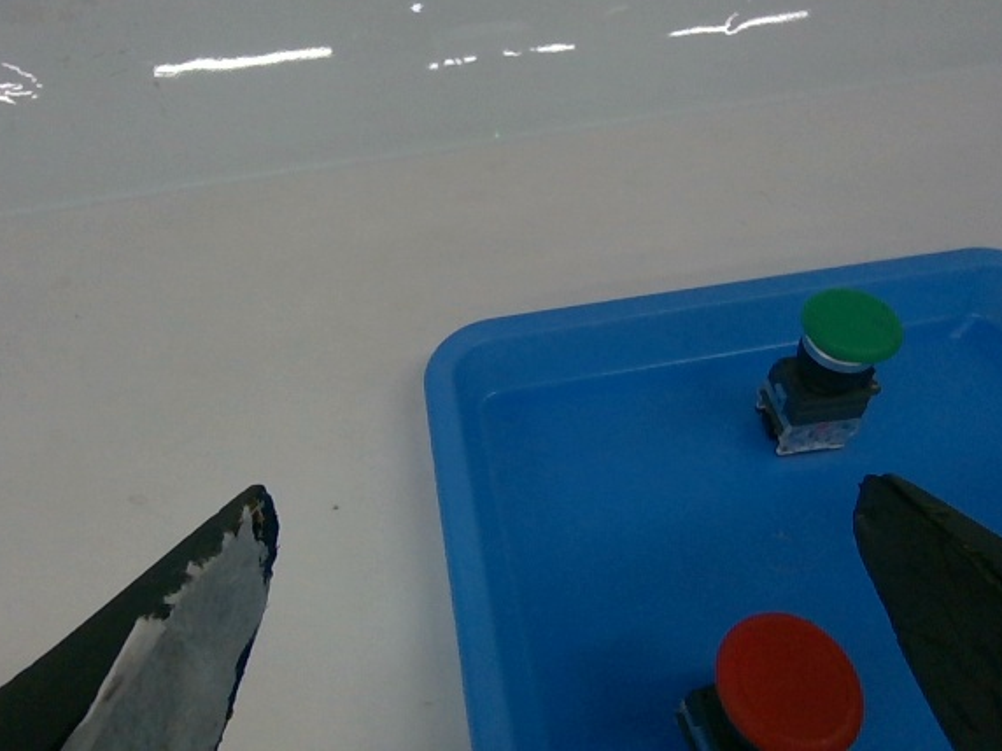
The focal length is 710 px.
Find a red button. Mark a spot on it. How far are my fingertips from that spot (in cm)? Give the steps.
Where the fingertips would meet: pixel (570, 510), depth ≈ 10.0 cm
Red button: pixel (789, 688), depth ≈ 18.7 cm
Forward = object depth - fingertip depth = 18.7 - 10.0 = 8.7 cm
Right of the fingertips ≈ 6.6 cm
Down from the fingertips ≈ 6.8 cm
Distance = √(forward² + right² + down²) = √(8.7² + 6.6² + 6.8²) = 12.9 cm
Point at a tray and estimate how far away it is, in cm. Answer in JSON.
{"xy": [626, 515], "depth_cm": 30.6}
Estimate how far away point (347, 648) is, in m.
0.272
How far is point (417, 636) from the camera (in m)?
0.275
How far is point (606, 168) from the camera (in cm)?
49.4
